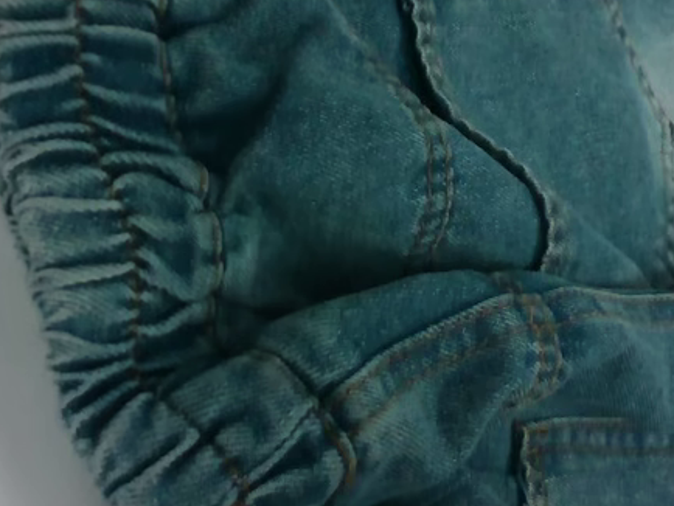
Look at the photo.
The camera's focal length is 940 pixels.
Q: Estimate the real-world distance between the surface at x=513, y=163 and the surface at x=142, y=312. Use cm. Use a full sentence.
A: The distance from the surface at x=513, y=163 to the surface at x=142, y=312 is 12.8cm.
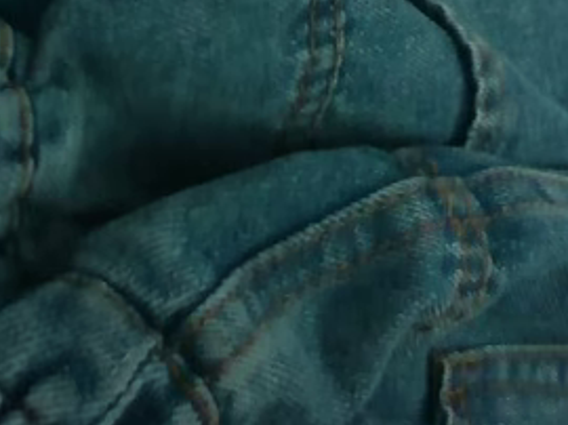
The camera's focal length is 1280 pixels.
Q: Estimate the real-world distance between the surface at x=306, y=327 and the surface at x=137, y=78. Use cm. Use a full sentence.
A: The distance from the surface at x=306, y=327 to the surface at x=137, y=78 is 5.0cm.
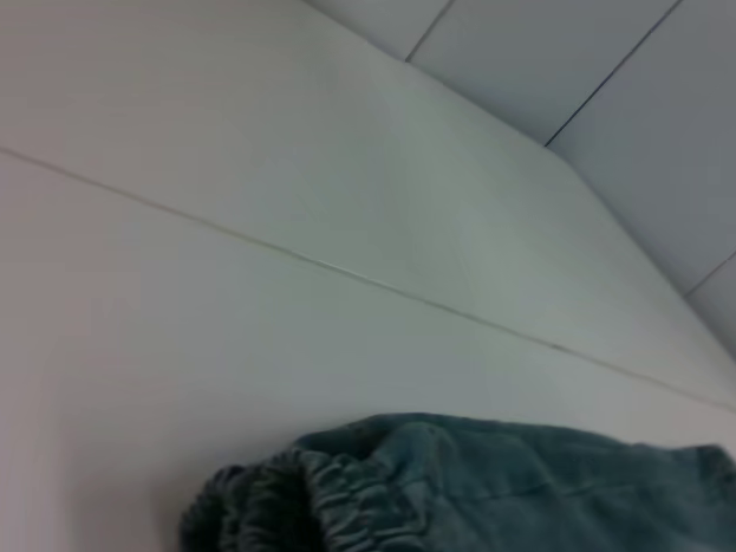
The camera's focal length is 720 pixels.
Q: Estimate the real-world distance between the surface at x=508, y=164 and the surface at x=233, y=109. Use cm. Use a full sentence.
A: The distance from the surface at x=508, y=164 to the surface at x=233, y=109 is 53.2cm.
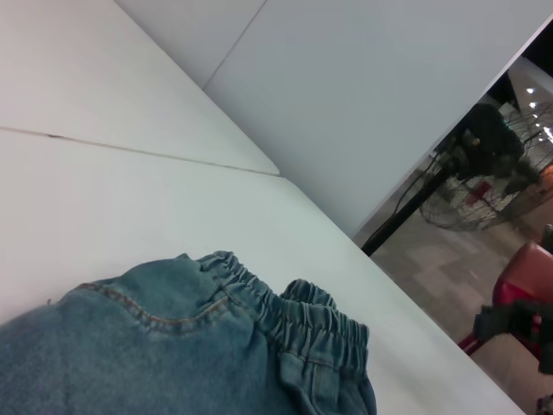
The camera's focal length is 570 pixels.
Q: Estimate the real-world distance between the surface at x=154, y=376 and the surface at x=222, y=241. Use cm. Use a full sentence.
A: The distance from the surface at x=154, y=376 to the surface at x=222, y=241 is 26.3cm.
